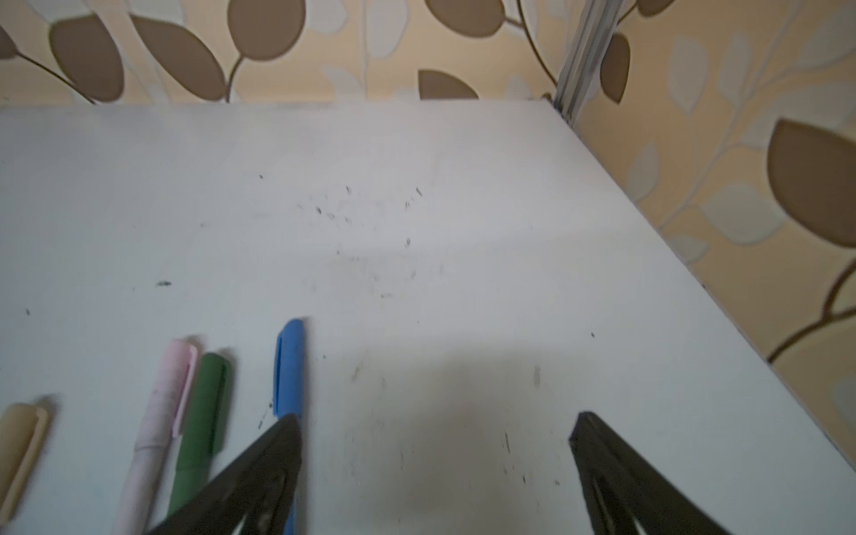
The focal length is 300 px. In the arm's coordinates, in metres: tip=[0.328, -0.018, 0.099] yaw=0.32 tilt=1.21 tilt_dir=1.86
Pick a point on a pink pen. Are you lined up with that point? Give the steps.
Pink pen: pixel (165, 411)
Going straight down, the gripper lands at: (422, 480)
Gap right in the picture ≈ -0.145 m
Gap up in the picture ≈ 0.029 m
Picture right, in the arm's axes = (cos(yaw), sin(yaw)) = (cos(0.32), sin(0.32)) = (0.949, 0.315)
Picture up, in the arm's axes = (-sin(yaw), cos(yaw)) = (-0.315, 0.949)
Move = gap right × picture right + gap up × picture up = -0.145 × (0.949, 0.315) + 0.029 × (-0.315, 0.949) = (-0.147, -0.018) m
New position = tip + move = (0.328, -0.018) + (-0.147, -0.018) = (0.181, -0.036) m
Length of the move = √((-0.147)² + (-0.018)²) = 0.148 m
Lined up (within 0.02 m)? 0.148 ≥ 0.02, so no
